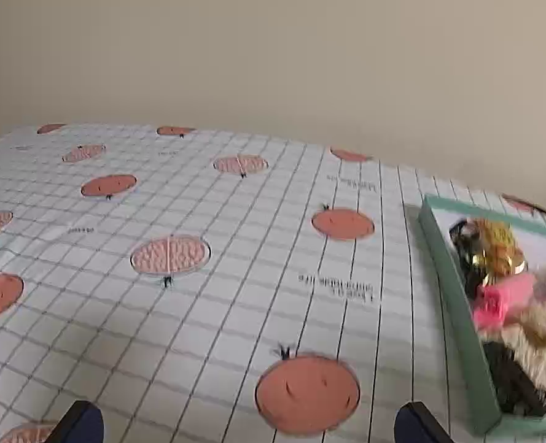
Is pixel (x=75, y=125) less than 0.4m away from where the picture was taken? No
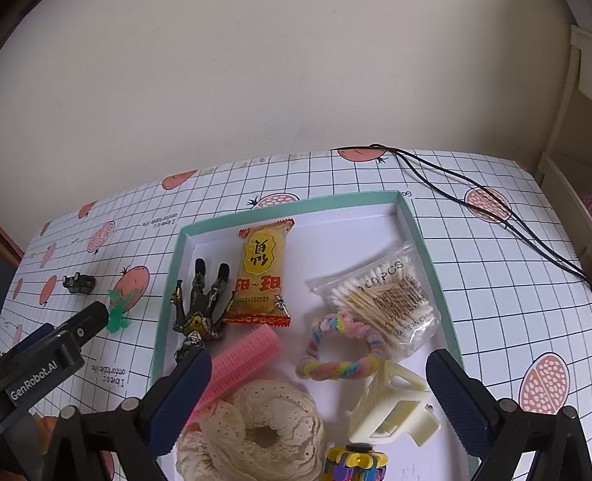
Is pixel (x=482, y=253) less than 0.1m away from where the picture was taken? No
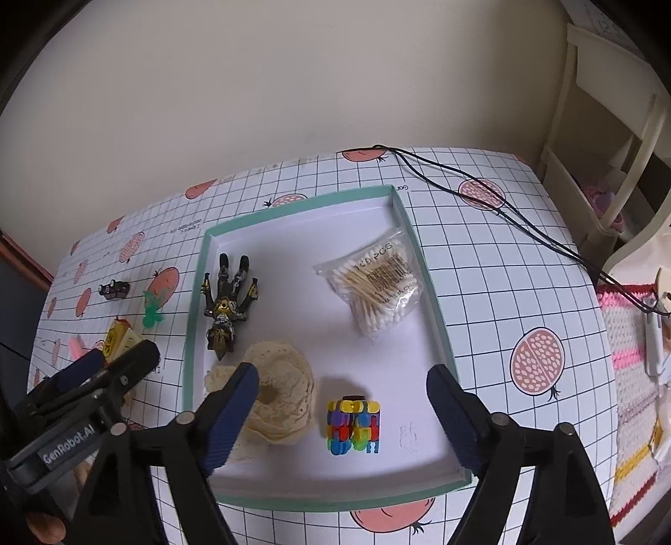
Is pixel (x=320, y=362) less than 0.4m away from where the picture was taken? Yes
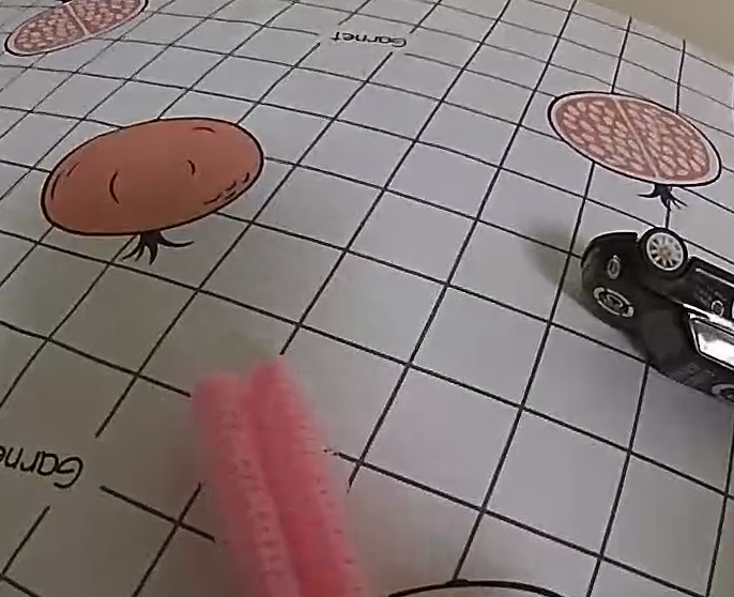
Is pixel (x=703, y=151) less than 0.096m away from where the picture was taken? No
